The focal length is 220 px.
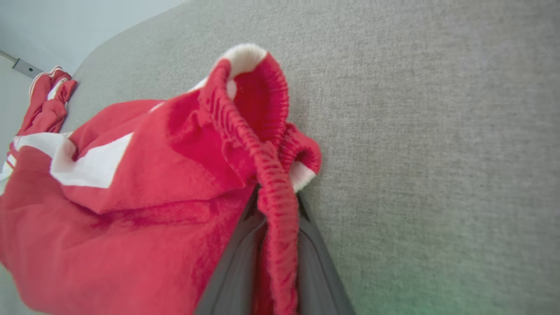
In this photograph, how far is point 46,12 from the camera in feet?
2.044

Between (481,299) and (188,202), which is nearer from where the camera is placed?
(481,299)

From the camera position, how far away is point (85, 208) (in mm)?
121

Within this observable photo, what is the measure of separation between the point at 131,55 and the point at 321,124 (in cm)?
27.4

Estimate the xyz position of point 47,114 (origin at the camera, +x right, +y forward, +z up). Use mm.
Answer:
(-310, 276, 58)

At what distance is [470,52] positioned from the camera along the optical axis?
8.9 centimetres

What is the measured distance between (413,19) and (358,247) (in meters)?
0.116

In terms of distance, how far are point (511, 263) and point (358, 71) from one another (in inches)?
3.76

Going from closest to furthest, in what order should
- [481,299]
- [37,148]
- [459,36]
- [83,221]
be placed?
[481,299] → [459,36] → [83,221] → [37,148]

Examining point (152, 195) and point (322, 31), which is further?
point (322, 31)

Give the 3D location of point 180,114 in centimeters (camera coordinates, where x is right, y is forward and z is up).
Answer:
(-4.4, 9.6, 1.9)

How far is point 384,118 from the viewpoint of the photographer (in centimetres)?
9.4

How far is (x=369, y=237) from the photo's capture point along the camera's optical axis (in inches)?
3.19

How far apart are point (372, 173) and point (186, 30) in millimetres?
228

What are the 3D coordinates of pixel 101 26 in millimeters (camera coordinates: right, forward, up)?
(-568, 662, 420)

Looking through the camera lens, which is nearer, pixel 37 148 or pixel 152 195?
pixel 152 195

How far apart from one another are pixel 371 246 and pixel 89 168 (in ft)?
0.533

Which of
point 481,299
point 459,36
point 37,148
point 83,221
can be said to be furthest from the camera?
point 37,148

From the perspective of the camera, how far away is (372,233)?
81 millimetres

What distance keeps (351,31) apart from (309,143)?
0.078 metres

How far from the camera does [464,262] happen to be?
67 mm

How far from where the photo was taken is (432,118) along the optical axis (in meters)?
0.086

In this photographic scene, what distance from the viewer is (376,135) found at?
0.093m
